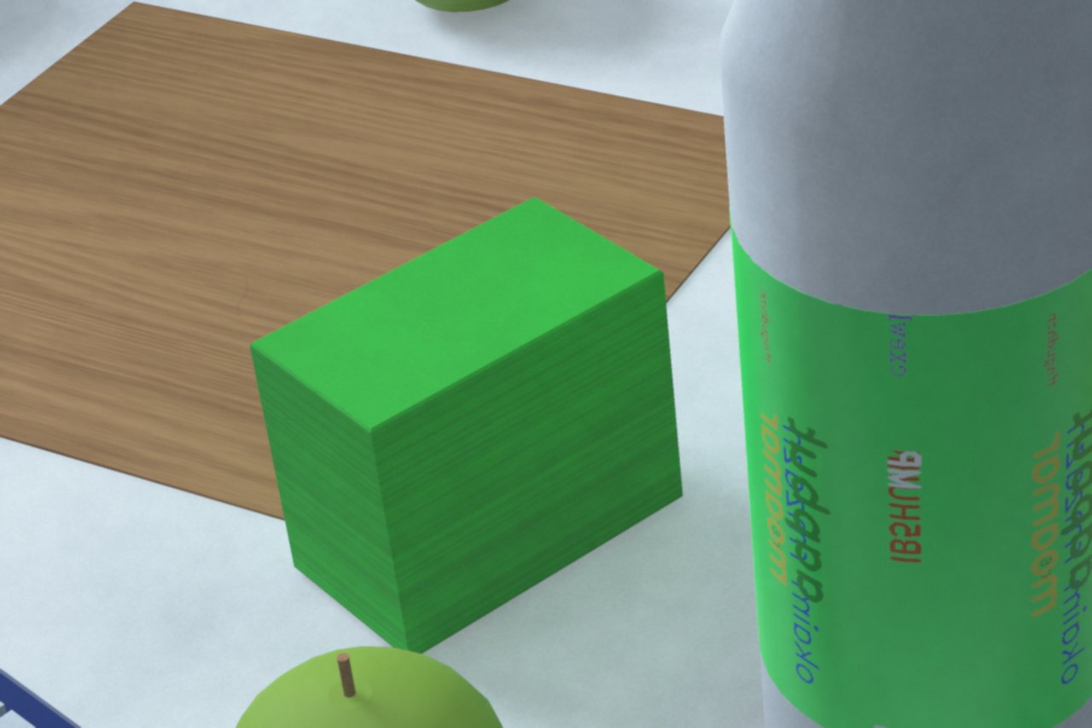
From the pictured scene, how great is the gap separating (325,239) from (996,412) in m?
0.341

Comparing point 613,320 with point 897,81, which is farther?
point 613,320

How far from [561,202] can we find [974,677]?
30.2 cm

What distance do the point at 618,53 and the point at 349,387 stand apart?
0.289 meters

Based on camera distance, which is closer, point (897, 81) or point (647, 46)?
point (897, 81)

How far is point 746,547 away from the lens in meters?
0.662

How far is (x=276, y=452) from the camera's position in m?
0.646

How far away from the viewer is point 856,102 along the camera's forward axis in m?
0.459

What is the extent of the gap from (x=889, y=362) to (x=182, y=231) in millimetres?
366

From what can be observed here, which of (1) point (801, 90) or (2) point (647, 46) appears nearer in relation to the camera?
(1) point (801, 90)

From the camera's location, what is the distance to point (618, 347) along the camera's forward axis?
63.9 centimetres

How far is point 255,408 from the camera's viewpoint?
0.728 meters

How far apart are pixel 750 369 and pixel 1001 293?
6.1 cm

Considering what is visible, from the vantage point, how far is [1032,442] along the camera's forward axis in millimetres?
498

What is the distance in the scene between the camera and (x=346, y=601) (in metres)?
0.653

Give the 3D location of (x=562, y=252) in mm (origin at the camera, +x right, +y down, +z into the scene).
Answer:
(4, -27, 647)

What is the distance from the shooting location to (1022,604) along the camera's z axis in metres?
0.521

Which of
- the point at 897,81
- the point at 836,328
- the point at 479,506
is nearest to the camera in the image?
the point at 897,81

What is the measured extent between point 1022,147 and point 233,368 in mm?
334

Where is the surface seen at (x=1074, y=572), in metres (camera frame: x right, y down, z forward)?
(0.104, 0.041, 0.525)

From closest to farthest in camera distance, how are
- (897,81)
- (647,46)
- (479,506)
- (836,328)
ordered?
(897,81) → (836,328) → (479,506) → (647,46)

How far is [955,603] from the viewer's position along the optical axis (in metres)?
0.518

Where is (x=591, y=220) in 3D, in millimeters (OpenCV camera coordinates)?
(14, -43, 788)
